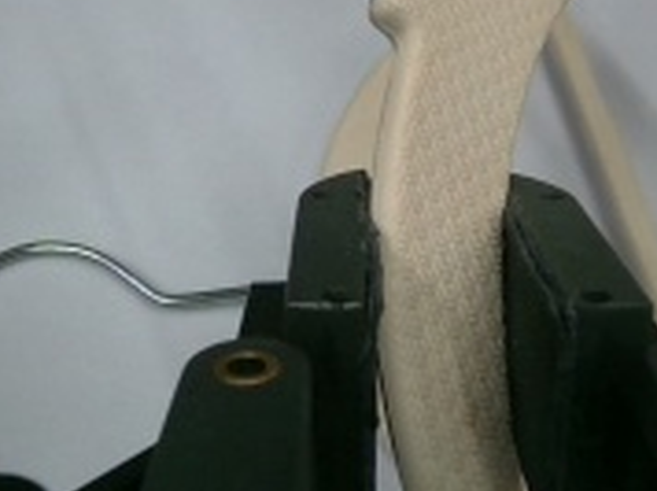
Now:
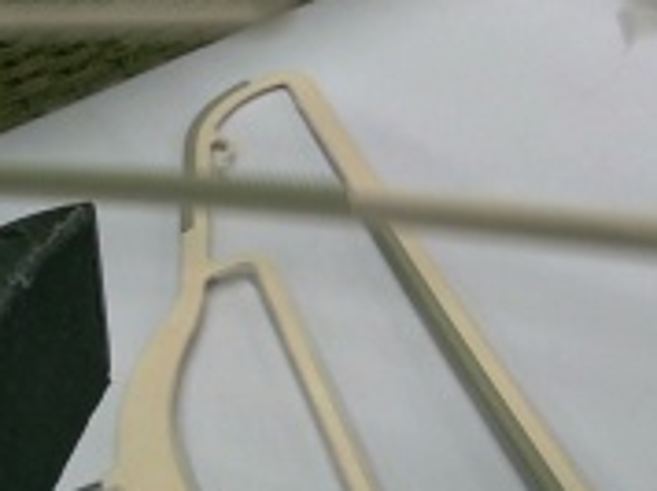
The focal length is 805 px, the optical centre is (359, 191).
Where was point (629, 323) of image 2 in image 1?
out of view
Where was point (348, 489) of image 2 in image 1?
out of view
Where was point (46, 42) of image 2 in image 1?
out of view
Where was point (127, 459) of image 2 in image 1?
hidden
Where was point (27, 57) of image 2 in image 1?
out of view
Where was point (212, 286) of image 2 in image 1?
hidden
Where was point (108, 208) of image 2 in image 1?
out of view
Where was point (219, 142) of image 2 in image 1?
out of view
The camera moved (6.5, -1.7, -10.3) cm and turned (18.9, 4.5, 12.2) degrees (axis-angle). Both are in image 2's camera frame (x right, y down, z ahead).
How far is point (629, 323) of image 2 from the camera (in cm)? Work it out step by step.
Match in image 1: out of view, so can't triangulate
Depth by eye ≈ 28.7 cm
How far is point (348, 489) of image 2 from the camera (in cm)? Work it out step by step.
Match in image 1: out of view, so can't triangulate
Depth by eye ≈ 24.3 cm
